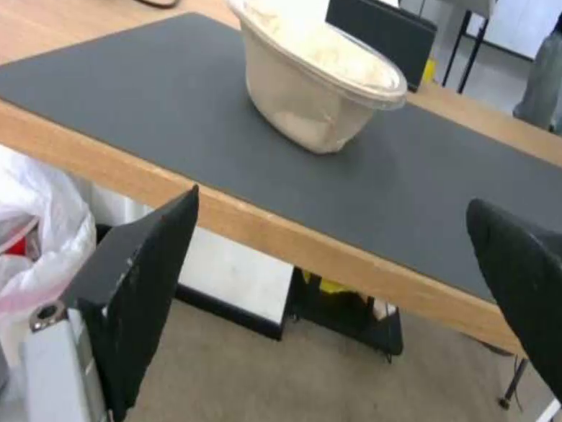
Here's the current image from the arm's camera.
Tell me whether the bowl at pixel (313, 86) is closer to the camera than the point at (251, 288).
Answer: Yes
depth from camera for the point at (524, 389)
Measure in inches. Number only.
Answer: 51.6
Now find how far the point at (524, 389) is from the bowl at pixel (313, 86). Measure in inches. Number only.
Answer: 59.4
Along the viewing direction, how far away is the point at (141, 82) (inches)? Number only.
Answer: 12.9
From where this photo was taken, how far away is the point at (453, 241) (inches)? Number only.
Answer: 11.0
For this image, determine the depth of the point at (148, 97). Measure in inches. Number only.
Answer: 12.3
